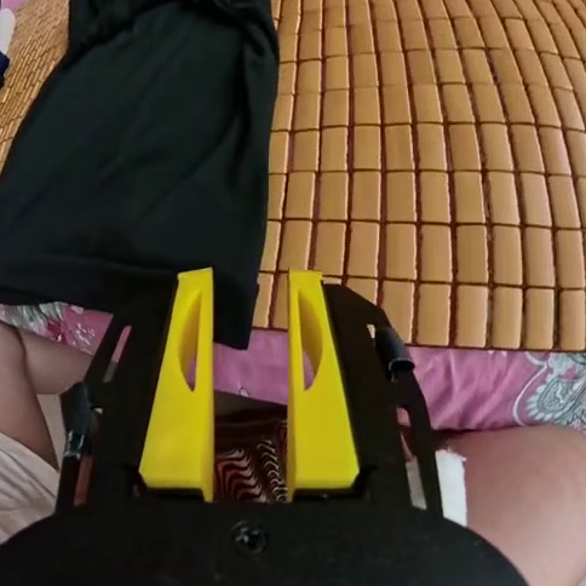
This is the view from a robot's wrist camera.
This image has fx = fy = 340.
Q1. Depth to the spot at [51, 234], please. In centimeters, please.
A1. Around 30.5 centimeters.

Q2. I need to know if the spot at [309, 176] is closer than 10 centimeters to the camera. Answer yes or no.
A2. no

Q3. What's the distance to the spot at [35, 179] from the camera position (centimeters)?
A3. Maybe 32.6 centimeters.

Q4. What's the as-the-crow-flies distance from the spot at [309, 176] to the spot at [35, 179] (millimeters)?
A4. roughly 341 millimeters

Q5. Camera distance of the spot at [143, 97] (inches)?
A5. It's about 11.9 inches away.

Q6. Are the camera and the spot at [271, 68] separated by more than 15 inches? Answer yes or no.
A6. no

